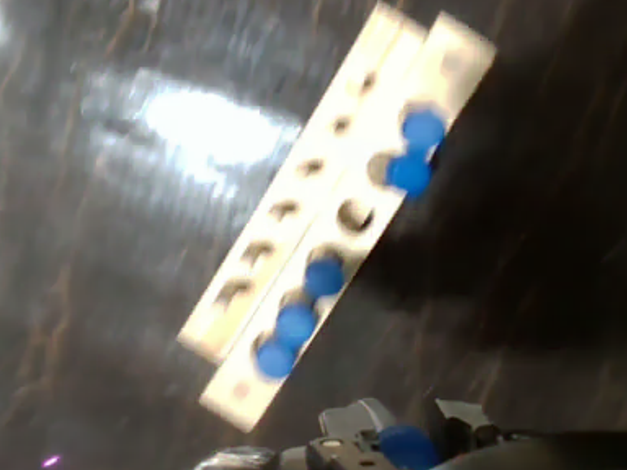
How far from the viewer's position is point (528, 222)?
48.2cm

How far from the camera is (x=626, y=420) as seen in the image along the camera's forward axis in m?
0.50

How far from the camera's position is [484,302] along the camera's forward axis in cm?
48.9

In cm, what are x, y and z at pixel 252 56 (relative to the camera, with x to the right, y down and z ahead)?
(-3.8, -11.2, 46.5)

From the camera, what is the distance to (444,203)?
0.48 m

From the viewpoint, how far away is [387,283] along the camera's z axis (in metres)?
0.49

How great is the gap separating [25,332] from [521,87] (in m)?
0.36

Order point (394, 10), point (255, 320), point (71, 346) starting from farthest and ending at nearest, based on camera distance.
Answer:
1. point (71, 346)
2. point (394, 10)
3. point (255, 320)

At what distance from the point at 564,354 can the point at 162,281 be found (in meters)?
0.27

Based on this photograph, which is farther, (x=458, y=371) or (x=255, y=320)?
(x=458, y=371)

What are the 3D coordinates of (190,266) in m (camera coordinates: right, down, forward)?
(-0.082, 0.021, 0.485)

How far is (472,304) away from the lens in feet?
1.60

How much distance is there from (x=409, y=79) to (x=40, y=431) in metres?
0.34

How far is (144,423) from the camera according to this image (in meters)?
0.50

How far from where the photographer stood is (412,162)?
1.185ft

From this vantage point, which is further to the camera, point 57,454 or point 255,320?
point 57,454

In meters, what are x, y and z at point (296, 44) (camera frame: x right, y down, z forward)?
(-0.011, -0.118, 0.464)

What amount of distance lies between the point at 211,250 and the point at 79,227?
3.49 inches

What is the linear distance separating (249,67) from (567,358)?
280mm

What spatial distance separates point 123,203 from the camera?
18.83 inches

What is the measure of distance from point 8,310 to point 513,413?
0.35 m

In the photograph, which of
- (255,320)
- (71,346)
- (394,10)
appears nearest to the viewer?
(255,320)
